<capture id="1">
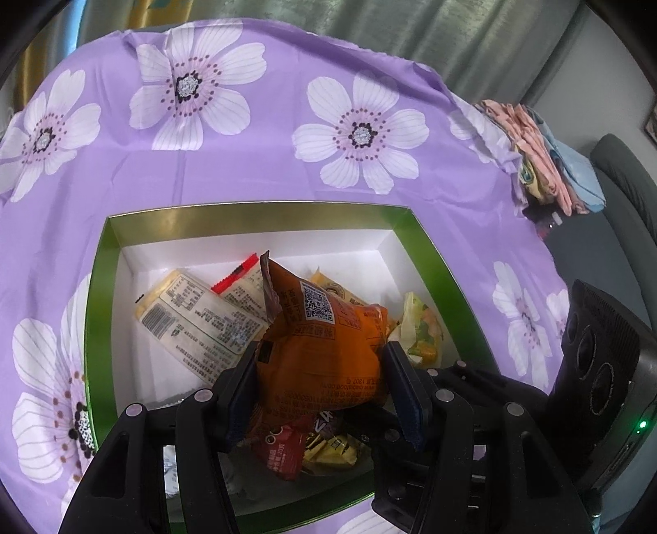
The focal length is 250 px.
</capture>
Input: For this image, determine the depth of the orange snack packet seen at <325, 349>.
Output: about 8.8 cm
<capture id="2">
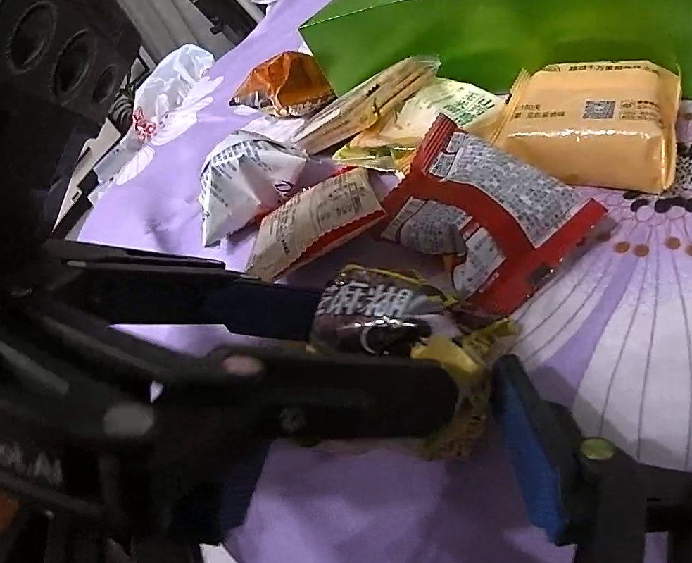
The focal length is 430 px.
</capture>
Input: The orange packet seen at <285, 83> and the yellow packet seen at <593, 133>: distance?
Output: about 22.1 cm
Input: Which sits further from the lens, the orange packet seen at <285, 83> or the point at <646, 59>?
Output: the orange packet seen at <285, 83>
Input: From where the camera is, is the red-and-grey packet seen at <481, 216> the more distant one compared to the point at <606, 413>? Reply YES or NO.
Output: YES
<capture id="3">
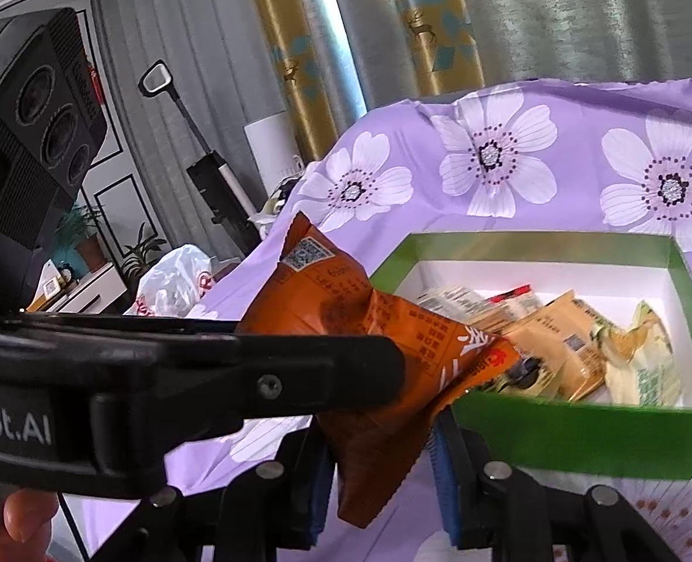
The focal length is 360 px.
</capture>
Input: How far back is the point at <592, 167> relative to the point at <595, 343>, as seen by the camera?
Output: about 21.5 cm
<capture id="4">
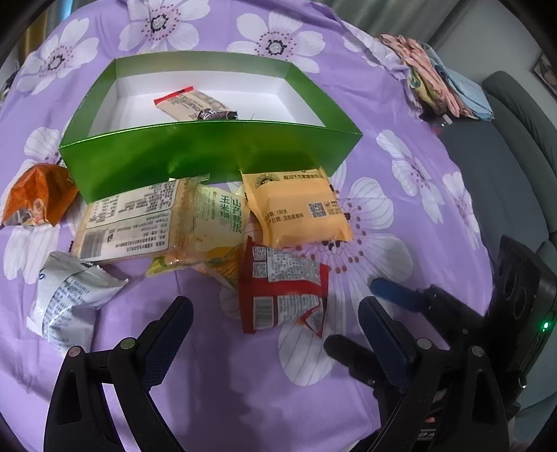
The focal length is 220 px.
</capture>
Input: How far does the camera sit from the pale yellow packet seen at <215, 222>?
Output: about 14.3 cm
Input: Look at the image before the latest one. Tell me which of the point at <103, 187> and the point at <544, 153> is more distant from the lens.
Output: the point at <103, 187>
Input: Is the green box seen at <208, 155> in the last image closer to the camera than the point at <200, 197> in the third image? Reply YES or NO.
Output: YES
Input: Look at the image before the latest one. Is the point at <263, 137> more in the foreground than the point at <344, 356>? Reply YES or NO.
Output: NO
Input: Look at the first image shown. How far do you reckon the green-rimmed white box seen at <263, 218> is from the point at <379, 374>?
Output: about 14.1 cm
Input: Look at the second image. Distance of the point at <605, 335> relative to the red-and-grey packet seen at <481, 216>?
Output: about 5.8 cm
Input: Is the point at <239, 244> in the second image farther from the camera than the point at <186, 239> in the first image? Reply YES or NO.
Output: YES
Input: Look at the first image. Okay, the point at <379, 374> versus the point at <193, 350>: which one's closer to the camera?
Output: the point at <379, 374>
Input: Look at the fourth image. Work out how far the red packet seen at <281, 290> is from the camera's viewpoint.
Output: about 13.5 cm
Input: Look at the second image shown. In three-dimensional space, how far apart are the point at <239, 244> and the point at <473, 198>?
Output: about 14.6 cm
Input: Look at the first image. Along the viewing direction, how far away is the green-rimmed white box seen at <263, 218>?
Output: about 18.6 cm
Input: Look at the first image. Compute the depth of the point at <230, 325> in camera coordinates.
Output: about 15.2 cm
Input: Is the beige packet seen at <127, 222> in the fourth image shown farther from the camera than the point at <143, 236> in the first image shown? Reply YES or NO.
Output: NO
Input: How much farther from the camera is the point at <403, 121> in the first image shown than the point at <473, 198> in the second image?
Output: 21.9 cm
